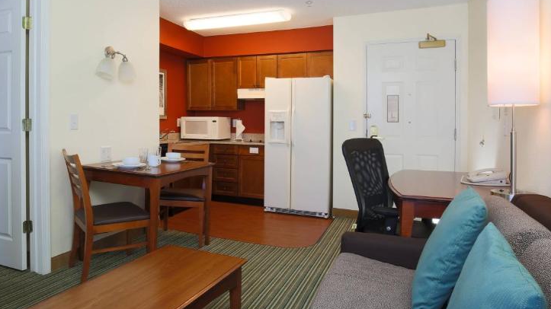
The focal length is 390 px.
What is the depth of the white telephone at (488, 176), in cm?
232.4
